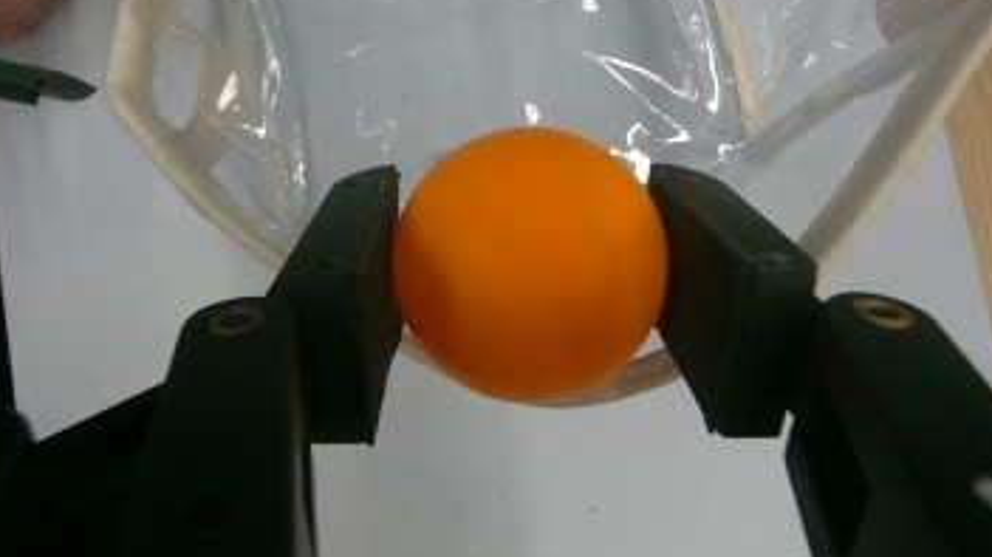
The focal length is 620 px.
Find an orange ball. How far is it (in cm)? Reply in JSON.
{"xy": [527, 244], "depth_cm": 8.8}
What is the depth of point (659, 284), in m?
0.095
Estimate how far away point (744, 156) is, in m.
0.304
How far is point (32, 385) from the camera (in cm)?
32.4
